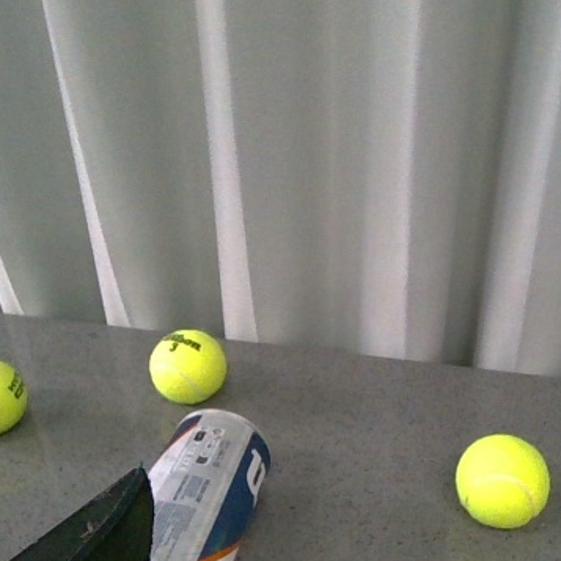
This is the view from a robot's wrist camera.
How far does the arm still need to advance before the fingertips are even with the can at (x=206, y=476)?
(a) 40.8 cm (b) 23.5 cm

(b) 23.5 cm

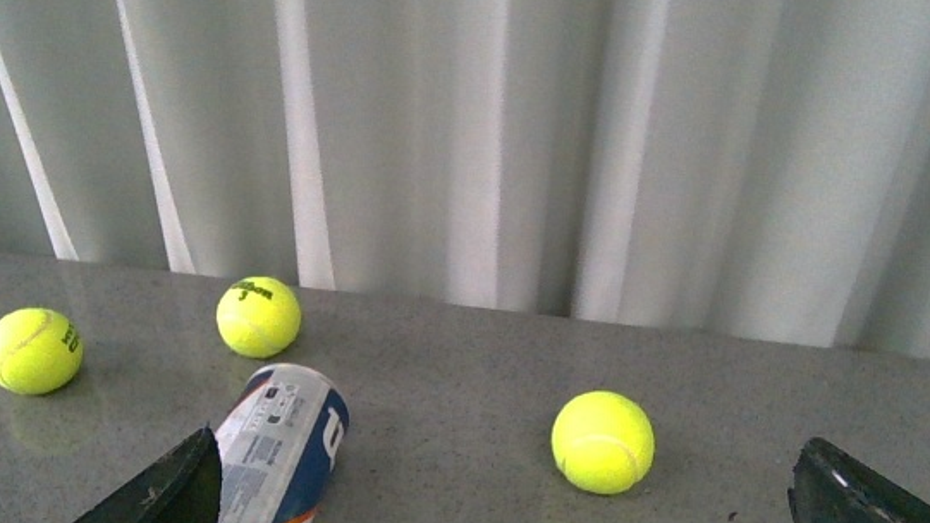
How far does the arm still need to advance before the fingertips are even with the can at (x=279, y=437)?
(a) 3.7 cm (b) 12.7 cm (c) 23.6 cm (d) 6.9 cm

(c) 23.6 cm

